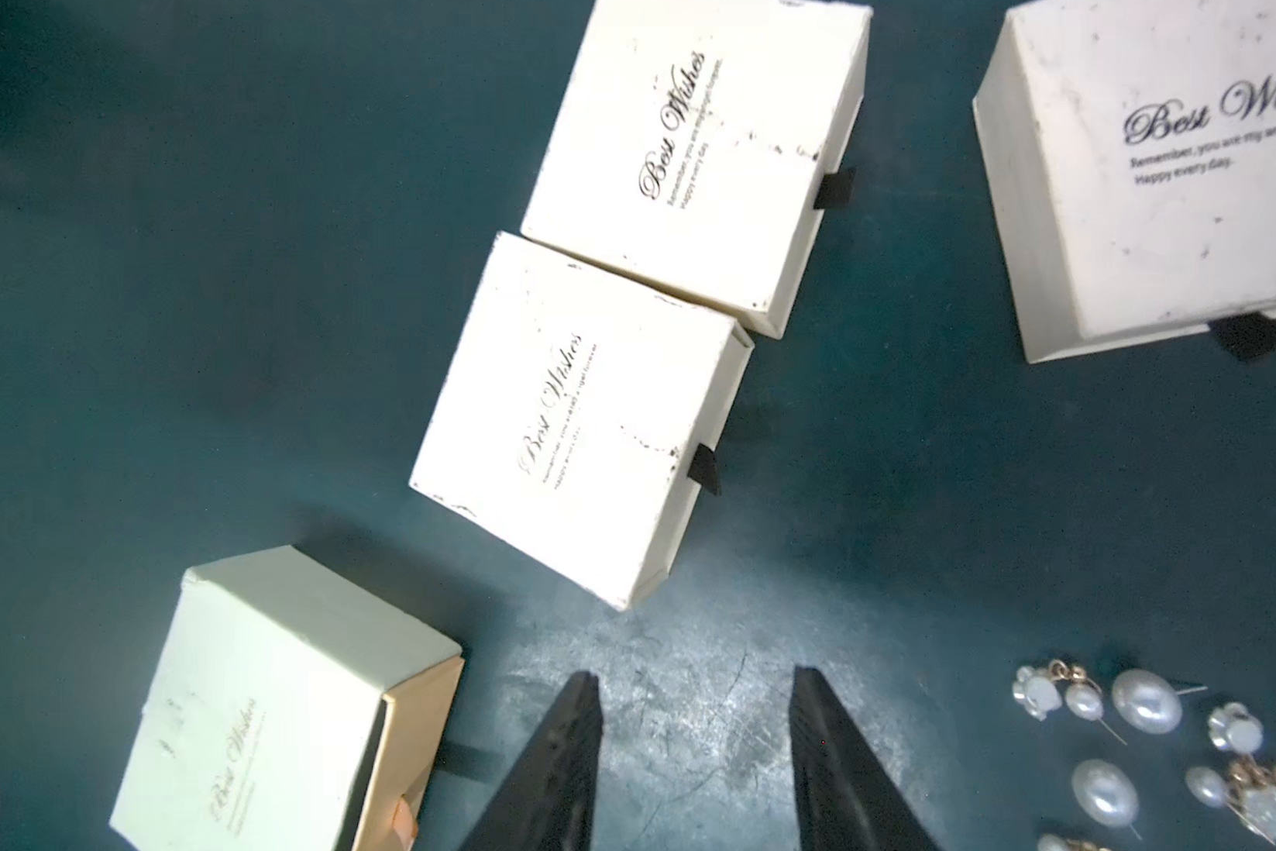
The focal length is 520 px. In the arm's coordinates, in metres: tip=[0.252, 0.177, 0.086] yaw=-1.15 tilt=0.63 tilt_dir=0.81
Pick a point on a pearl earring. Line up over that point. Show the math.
Pearl earring: pixel (1033, 690)
Where the gripper would land: (738, 606)
Error right in the image ≈ 0.082 m
Error up in the image ≈ -0.016 m
Image right, in the arm's axes = (cos(yaw), sin(yaw)) = (cos(-1.15), sin(-1.15)) = (0.408, -0.913)
Image up, in the arm's axes = (-sin(yaw), cos(yaw)) = (0.913, 0.408)
Move = error right × image right + error up × image up = 0.082 × (0.408, -0.913) + (-0.016) × (0.913, 0.408) = (0.019, -0.081) m
Goal = tip + move = (0.252, 0.177) + (0.019, -0.081) = (0.271, 0.096) m
Distance to move = √(0.019² + (-0.081)²) = 0.083 m
Lined up before the move (within 0.02 m)? 0.083 ≥ 0.02, so no
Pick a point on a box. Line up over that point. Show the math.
Box: pixel (718, 79)
Where the gripper would land: (738, 606)
Error right in the image ≈ 0.002 m
Error up in the image ≈ 0.139 m
Image right, in the arm's axes = (cos(yaw), sin(yaw)) = (cos(-1.15), sin(-1.15)) = (0.408, -0.913)
Image up, in the arm's axes = (-sin(yaw), cos(yaw)) = (0.913, 0.408)
Move = error right × image right + error up × image up = 0.002 × (0.408, -0.913) + 0.139 × (0.913, 0.408) = (0.128, 0.055) m
Goal = tip + move = (0.252, 0.177) + (0.128, 0.055) = (0.380, 0.232) m
Distance to move = √(0.128² + 0.055²) = 0.139 m
Lined up before the move (within 0.02 m)? 0.139 ≥ 0.02, so no
